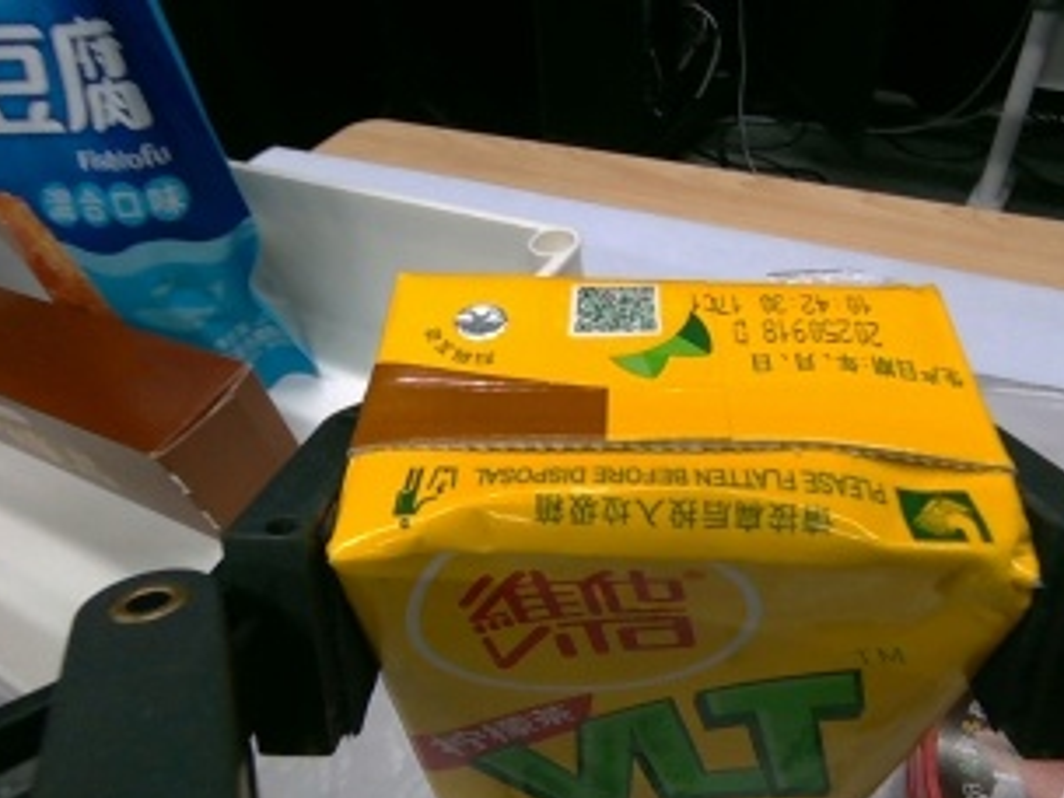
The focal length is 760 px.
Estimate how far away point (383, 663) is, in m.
0.08
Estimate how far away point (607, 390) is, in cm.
7.7
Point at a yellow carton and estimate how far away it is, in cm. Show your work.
Position in the image: (666, 565)
Endpoints: (330, 552), (1037, 573)
Span in the image = √((1037 - 330)² + (573 - 552)²) = 707 px
Actual span ≈ 6.3 cm
Distance from the camera = focal length × actual span / span in the image = 760 × 6.3 / 707 = 6.8 cm
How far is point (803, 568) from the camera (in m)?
0.07
